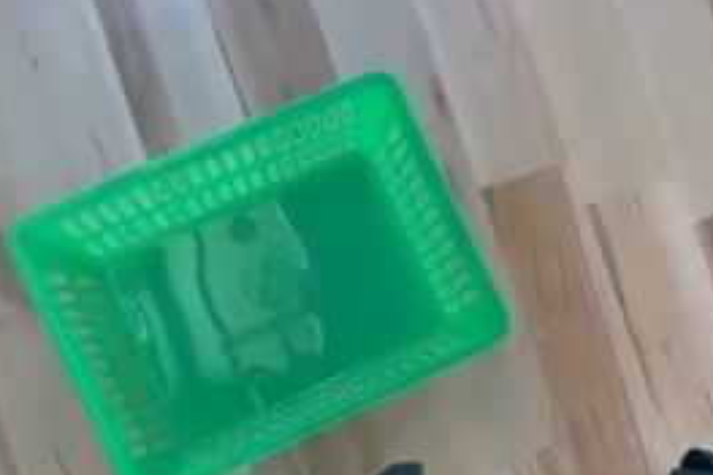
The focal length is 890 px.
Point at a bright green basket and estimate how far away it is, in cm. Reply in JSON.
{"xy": [261, 280], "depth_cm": 37.8}
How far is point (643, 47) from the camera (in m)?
0.413
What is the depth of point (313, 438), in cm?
38.0
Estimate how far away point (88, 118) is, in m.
0.372
